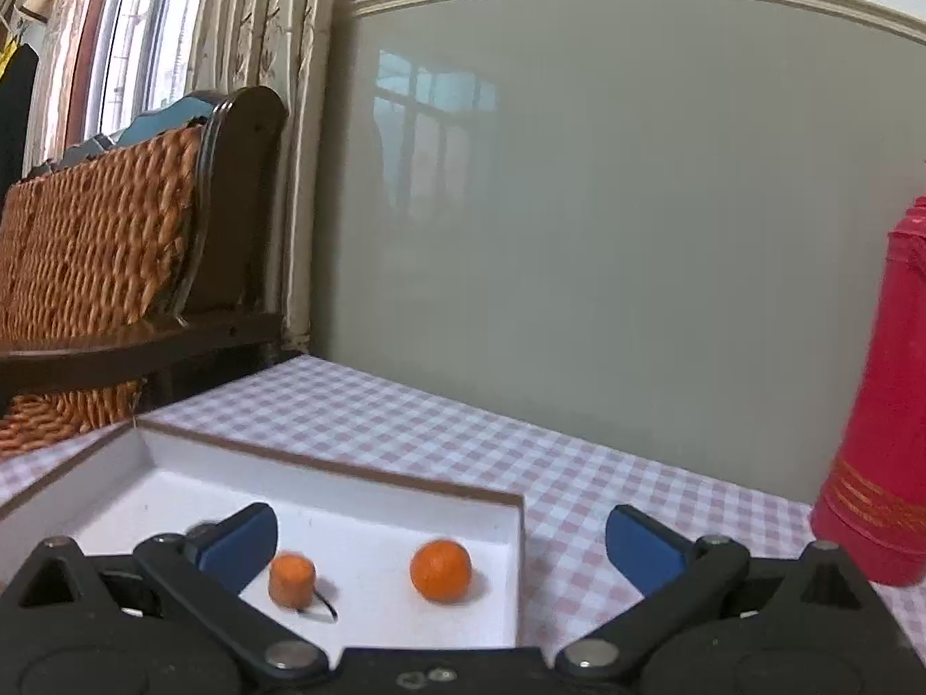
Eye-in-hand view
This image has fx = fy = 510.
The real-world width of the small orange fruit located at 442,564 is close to 3.7 cm.
